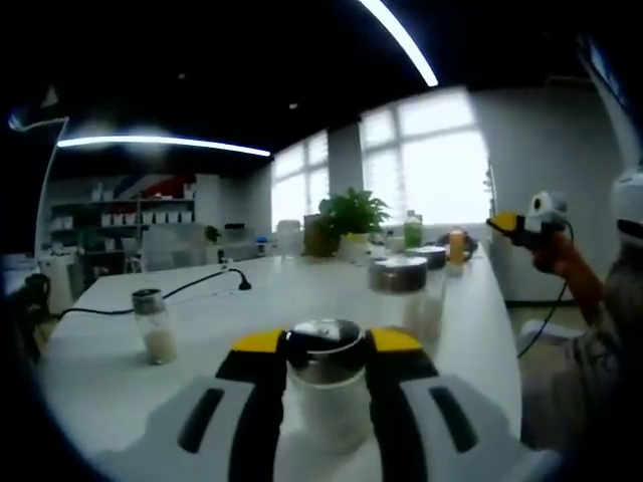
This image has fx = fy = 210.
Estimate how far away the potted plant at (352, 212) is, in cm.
111.2
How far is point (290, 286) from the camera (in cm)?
56.7
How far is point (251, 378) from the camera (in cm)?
6.0
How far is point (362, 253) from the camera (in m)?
0.981
